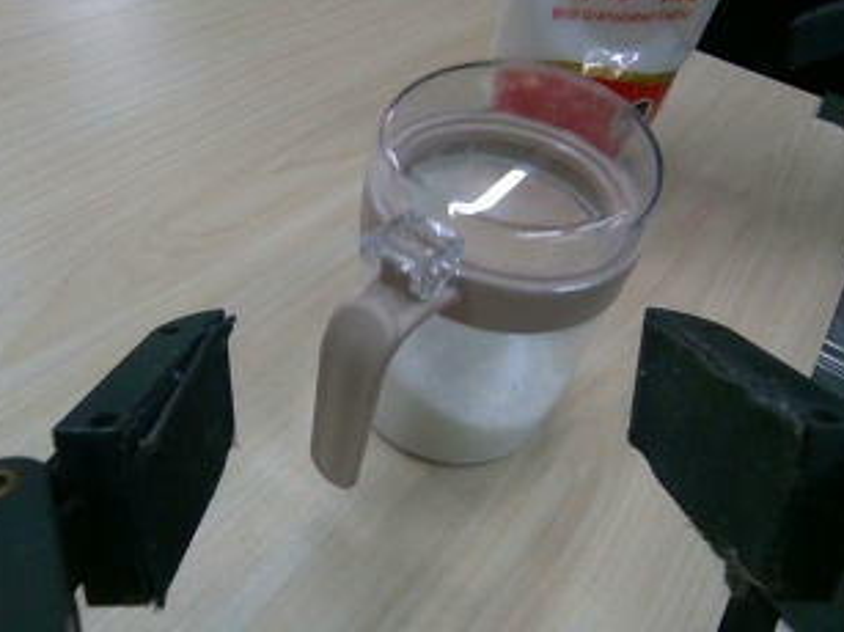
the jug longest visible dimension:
138 millimetres.
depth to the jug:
184 millimetres.
